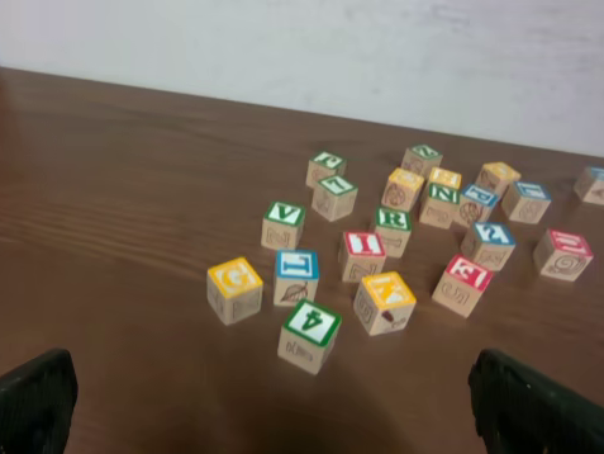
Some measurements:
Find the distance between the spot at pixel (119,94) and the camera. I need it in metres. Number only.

0.567

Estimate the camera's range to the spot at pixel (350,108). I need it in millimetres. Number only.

590

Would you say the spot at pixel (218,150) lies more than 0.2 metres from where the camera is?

Yes

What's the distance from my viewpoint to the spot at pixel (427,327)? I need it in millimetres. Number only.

312

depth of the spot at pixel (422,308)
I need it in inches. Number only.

12.8

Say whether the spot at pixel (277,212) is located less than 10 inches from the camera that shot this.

No

